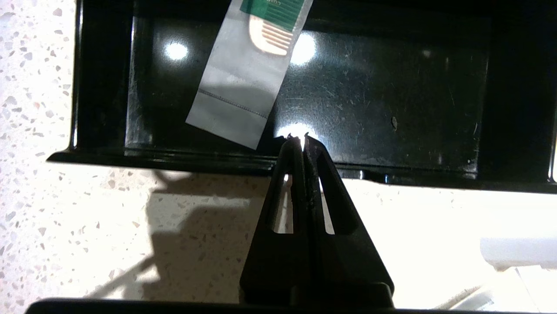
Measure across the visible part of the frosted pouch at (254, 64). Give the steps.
Real size ≈ 4.3 cm
Endpoints: (212, 48), (284, 75)
Apparent size = √((284 - 212)² + (75 - 48)²) = 77 px
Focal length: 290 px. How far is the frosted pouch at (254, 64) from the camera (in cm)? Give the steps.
Distance from the camera = focal length · real size / apparent size = 290 · 4.3 / 77 = 16.2 cm
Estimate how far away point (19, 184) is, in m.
0.15
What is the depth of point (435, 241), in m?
0.17
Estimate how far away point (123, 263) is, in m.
0.16
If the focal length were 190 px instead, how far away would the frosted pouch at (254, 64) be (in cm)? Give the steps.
Distance from the camera = focal length · real size / apparent size = 190 · 4.3 / 77 = 10.6 cm
